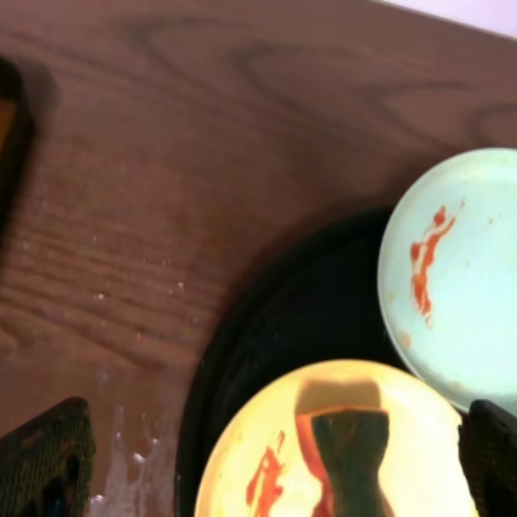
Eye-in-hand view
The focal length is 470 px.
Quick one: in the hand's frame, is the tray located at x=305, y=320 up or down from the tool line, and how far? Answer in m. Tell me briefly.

You'd move 0.107 meters down.

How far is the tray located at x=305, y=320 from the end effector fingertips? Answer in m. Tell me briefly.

Something like 0.226 meters.

